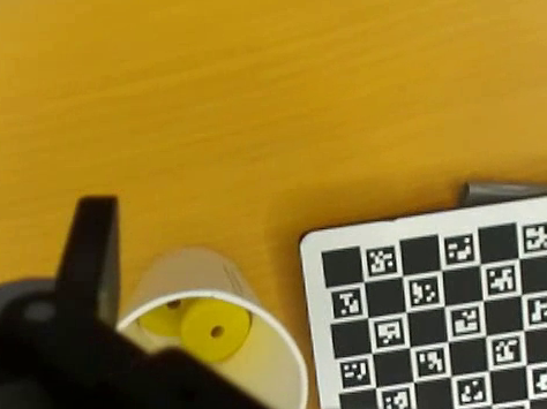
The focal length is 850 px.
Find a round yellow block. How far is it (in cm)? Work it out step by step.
Location: (214, 320)
Endpoints: (180, 320), (245, 341)
Apparent size = √((245 - 180)² + (341 - 320)²) = 68 px
Actual size ≈ 3.4 cm
Distance from the camera = focal length × actual size / apparent size = 850 × 3.4 / 68 = 42.5 cm
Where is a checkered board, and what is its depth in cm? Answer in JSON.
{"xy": [449, 332], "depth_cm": 44.1}
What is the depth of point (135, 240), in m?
0.450
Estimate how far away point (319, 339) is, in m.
0.440
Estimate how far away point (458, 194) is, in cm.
44.7
